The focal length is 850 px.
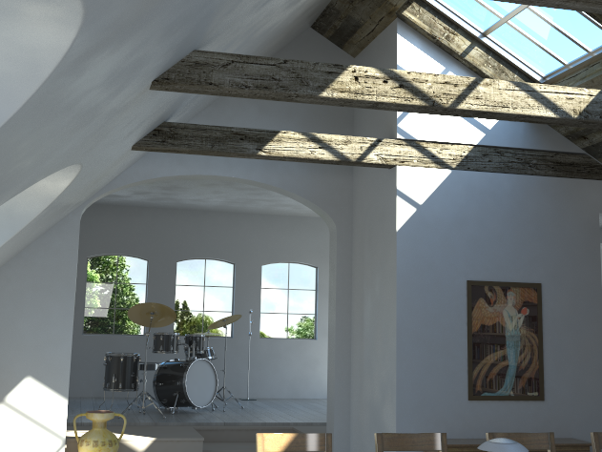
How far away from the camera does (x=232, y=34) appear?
227 inches

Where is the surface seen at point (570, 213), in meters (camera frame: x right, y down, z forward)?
(2.53, -0.12, 8.01)

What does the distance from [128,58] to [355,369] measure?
200 inches

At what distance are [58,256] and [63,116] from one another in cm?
400

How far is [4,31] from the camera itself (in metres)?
3.17

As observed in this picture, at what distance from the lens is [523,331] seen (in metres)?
7.74

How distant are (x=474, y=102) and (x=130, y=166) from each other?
3.83 metres

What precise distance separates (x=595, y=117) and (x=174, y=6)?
3.34 metres

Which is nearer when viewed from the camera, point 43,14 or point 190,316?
point 43,14

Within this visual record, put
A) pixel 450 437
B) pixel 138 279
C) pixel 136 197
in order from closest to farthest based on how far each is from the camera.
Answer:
pixel 450 437 → pixel 136 197 → pixel 138 279

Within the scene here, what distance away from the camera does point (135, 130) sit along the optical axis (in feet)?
21.1

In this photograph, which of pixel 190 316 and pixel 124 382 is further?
pixel 190 316

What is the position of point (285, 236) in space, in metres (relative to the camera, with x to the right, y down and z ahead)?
(-0.25, 0.18, 13.93)

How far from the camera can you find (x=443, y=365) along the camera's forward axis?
24.7 feet

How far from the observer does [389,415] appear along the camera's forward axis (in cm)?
751

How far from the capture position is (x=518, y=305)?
7.76 metres

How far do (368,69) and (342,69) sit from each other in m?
0.18

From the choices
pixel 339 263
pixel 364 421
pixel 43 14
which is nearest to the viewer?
pixel 43 14

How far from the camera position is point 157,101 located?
5982 mm

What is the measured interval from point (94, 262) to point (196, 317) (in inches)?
71.1

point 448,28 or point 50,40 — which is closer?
point 50,40

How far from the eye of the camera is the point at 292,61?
17.7ft

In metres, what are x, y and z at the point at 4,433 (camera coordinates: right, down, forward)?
(-2.69, 1.88, 7.74)
